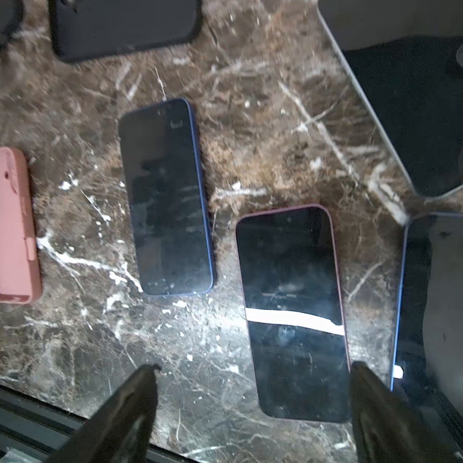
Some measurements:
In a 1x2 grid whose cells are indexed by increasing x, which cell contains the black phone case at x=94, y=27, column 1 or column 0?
column 0
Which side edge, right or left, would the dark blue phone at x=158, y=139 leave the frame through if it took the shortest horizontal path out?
left
